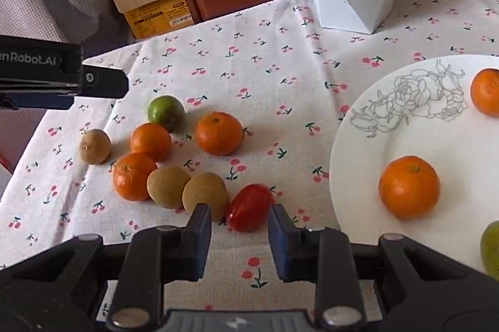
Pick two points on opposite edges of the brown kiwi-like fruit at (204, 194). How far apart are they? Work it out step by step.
Real span ≈ 2.7 cm
Edges: (184, 188), (229, 202)
Span in the image = √((229 − 184)² + (202 − 188)²) = 47 px
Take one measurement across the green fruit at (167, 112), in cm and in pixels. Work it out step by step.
Real span ≈ 2.8 cm
Edges: (150, 103), (182, 120)
Span in the image = √((182 − 150)² + (120 − 103)²) = 36 px
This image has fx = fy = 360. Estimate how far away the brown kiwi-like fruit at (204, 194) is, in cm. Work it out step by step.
Depth = focal length × real span / span in the image = 360 × 2.7 / 47 = 20.7 cm
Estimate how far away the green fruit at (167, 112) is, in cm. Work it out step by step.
Depth = focal length × real span / span in the image = 360 × 2.8 / 36 = 28.0 cm
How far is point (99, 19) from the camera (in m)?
0.533
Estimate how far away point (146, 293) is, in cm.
6.4
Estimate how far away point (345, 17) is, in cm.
31.7
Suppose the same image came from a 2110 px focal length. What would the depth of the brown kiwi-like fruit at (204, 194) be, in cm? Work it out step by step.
Depth = focal length × real span / span in the image = 2110 × 2.7 / 47 = 121.2 cm
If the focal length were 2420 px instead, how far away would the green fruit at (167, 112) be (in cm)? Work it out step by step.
Depth = focal length × real span / span in the image = 2420 × 2.8 / 36 = 188.2 cm
